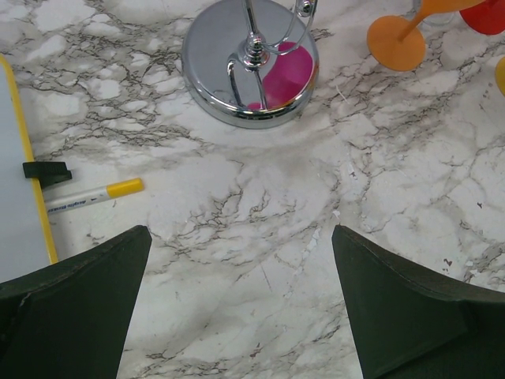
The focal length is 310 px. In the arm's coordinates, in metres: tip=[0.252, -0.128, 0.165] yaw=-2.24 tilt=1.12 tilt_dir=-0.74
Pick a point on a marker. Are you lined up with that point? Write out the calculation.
Marker: at (102, 193)
Spot straight below the gripper: (224, 250)
Offset right in the picture: about -0.113 m
Offset up in the picture: about 0.050 m
Picture right, in the arm's axes = (cos(yaw), sin(yaw)) = (cos(-2.24), sin(-2.24)) = (-0.620, -0.784)
Picture up, in the arm's axes = (-sin(yaw), cos(yaw)) = (0.784, -0.620)
Move = offset right * picture right + offset up * picture up = -0.113 * (-0.620, -0.784) + 0.050 * (0.784, -0.620) = (0.109, 0.058) m
Goal = tip + move = (0.252, -0.128) + (0.109, 0.058) = (0.361, -0.070) m
Distance to move = sqrt(0.109^2 + 0.058^2) = 0.123 m
Lined up (within 0.02 m)? 0.123 >= 0.02, so no
